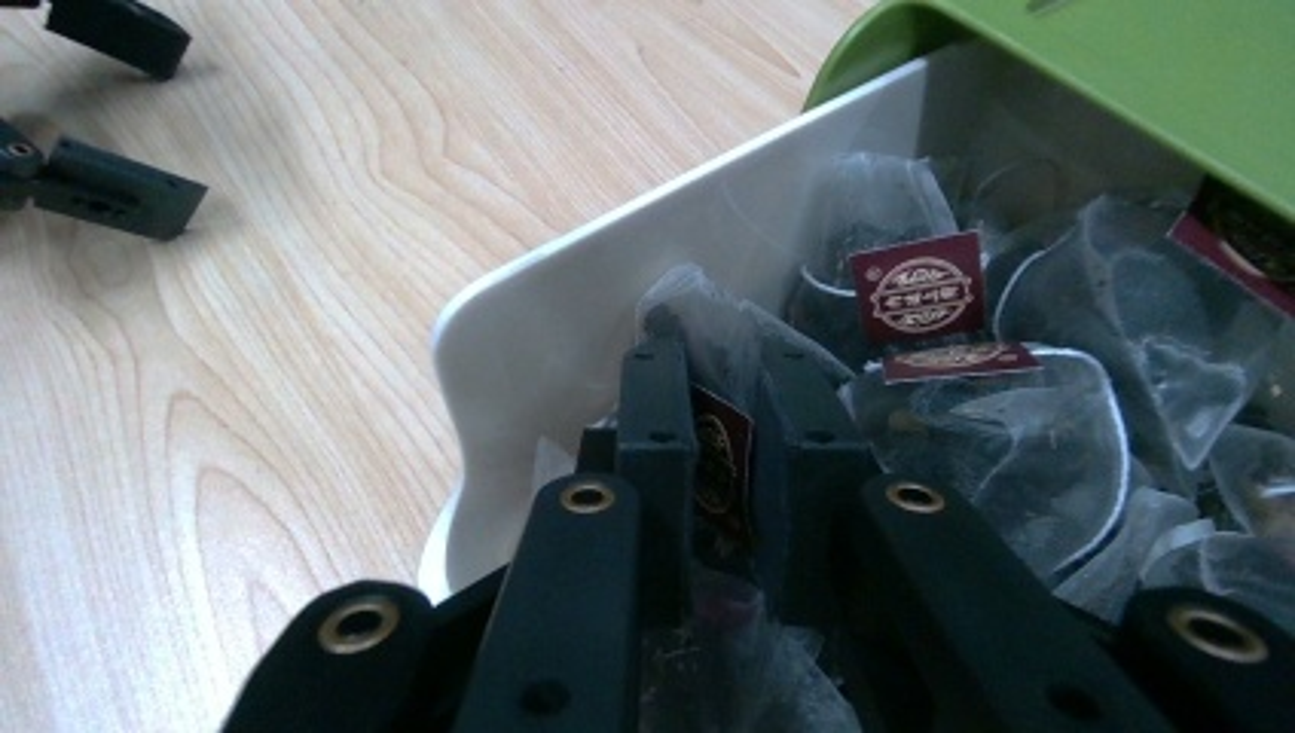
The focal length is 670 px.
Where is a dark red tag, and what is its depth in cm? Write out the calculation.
Pixel: (920, 282)
Endpoints: (858, 298), (982, 280)
Apparent size = sqrt((982 - 858)**2 + (298 - 280)**2) = 125 px
Real size ~ 2.0 cm
Distance from the camera = focal length * real size / apparent size = 670 * 2.0 / 125 = 10.7 cm
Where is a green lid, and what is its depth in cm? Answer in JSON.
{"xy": [1183, 62], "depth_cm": 10.1}
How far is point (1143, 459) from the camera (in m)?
0.095
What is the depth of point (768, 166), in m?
0.104
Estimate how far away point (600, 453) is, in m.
0.088
